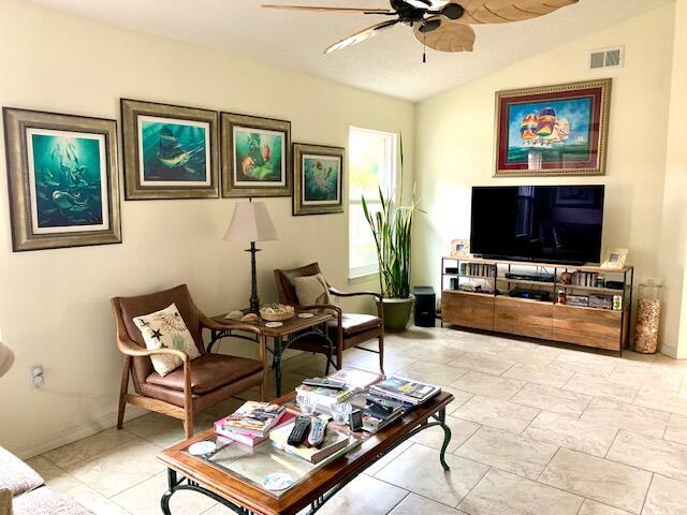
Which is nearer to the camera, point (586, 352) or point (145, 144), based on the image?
point (145, 144)

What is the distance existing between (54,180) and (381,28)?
202 cm

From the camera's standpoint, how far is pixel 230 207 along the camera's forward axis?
13.3 feet

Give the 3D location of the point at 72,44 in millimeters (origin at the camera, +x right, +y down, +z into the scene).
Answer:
(-1571, -1235, 3025)

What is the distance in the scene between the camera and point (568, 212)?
502 cm

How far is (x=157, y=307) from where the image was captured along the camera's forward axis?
11.1 feet

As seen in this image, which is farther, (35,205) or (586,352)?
(586,352)

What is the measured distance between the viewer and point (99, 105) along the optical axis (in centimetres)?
318

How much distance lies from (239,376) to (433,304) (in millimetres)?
3031

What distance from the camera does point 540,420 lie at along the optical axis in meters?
3.46

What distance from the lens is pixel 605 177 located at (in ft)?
16.8

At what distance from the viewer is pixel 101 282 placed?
3.27 meters

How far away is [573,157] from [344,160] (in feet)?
7.58

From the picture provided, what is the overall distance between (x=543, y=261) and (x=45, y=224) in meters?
4.26

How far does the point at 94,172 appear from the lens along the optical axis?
125 inches

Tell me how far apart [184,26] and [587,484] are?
3.58m

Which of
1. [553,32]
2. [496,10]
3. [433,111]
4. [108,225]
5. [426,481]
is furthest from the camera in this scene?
[433,111]

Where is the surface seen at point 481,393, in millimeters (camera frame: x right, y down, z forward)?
(1038, 1022, 3928)

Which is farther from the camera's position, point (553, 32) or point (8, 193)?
point (553, 32)

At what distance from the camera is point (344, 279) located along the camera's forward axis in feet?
17.9

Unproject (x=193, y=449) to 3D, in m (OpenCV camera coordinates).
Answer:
(-0.61, 0.78, 2.12)

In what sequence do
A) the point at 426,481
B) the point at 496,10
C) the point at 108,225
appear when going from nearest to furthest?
the point at 496,10
the point at 426,481
the point at 108,225

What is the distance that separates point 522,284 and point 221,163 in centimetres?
342
